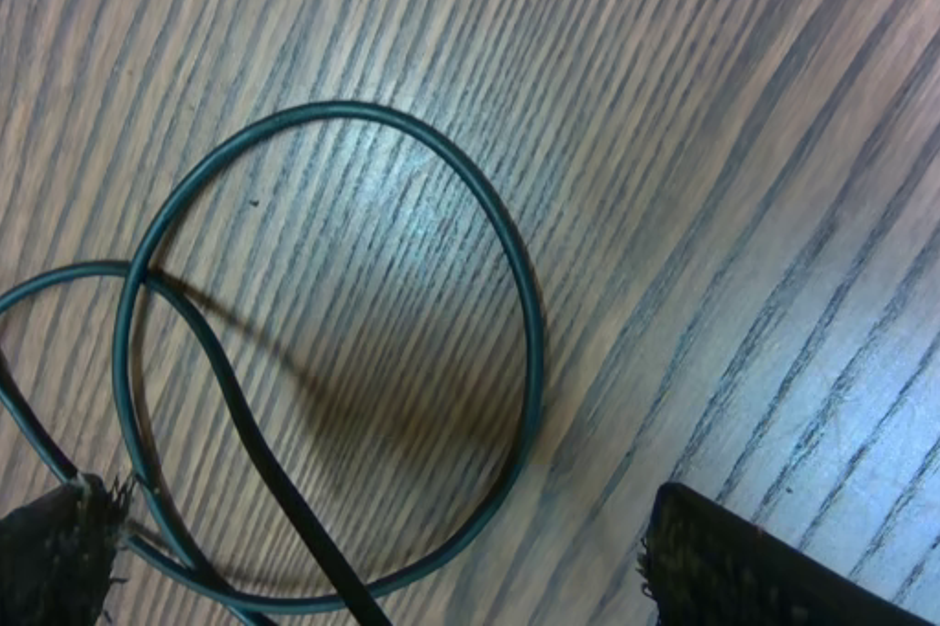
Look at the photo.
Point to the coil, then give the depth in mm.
(516, 314), 138 mm
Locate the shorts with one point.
not found
